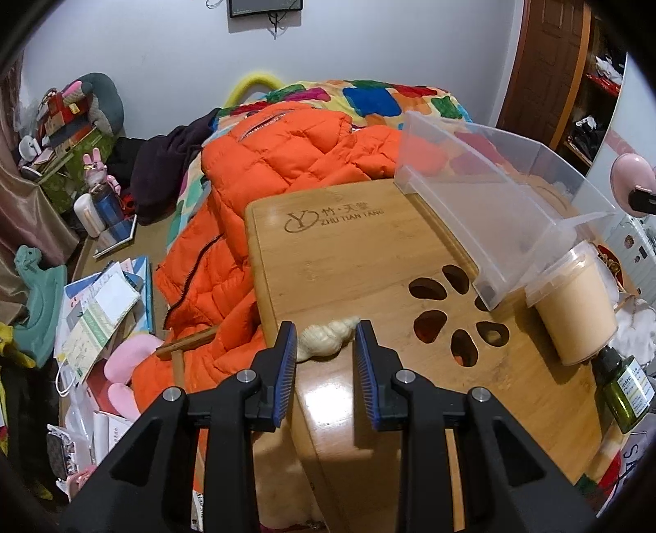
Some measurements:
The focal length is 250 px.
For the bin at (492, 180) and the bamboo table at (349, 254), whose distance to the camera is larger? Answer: the bamboo table
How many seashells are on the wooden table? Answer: There is one seashell on the wooden table.
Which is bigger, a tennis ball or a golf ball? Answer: A tennis ball
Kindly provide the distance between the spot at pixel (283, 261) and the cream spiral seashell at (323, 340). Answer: 7.1 cm
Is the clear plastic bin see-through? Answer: Yes, you can see through its sides.
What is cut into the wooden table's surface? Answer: It has a group of rounded, petal-like holes cut through it.
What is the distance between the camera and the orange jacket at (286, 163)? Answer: 28.7 cm
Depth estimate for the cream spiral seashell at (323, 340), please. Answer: 12.1 cm
